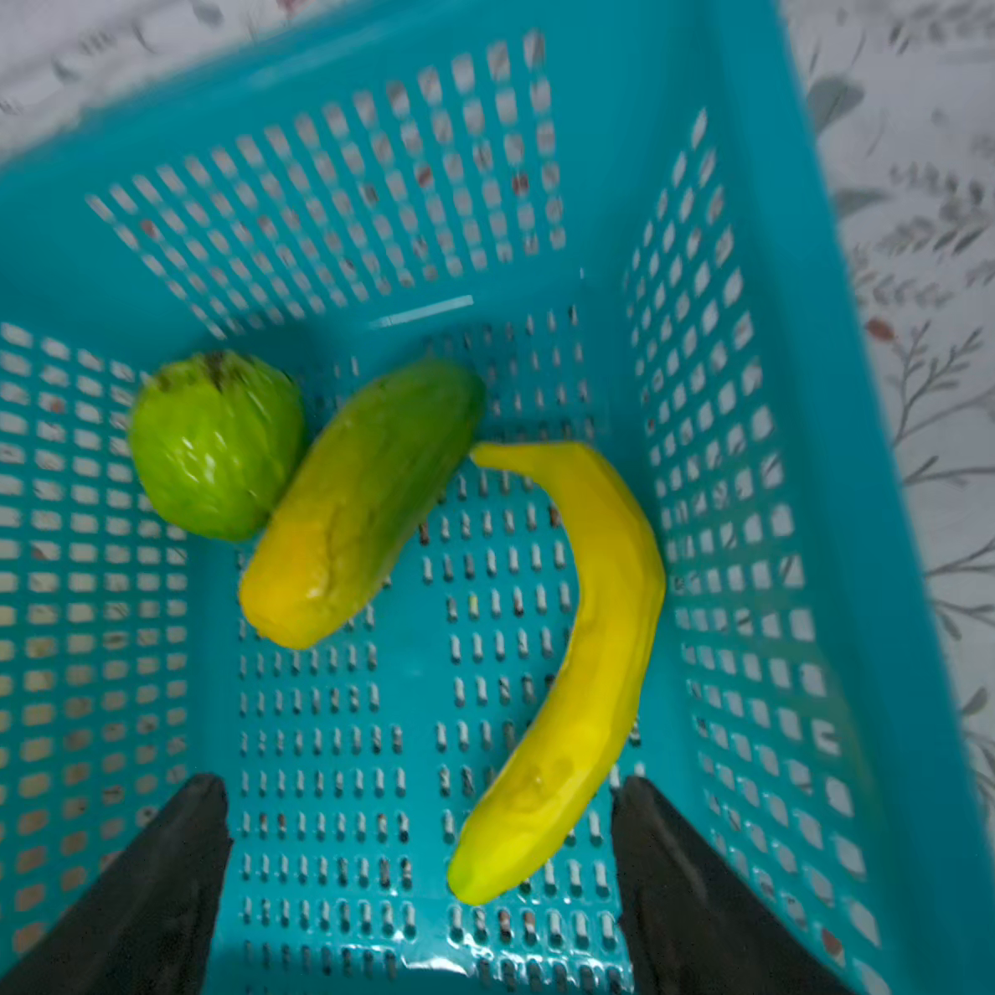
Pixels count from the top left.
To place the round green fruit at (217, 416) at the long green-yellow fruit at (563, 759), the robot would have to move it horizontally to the right in the image.
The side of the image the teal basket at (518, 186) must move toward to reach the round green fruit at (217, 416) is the left.
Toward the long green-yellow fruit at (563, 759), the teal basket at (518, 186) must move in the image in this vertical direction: down.
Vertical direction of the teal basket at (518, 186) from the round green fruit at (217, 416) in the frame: up
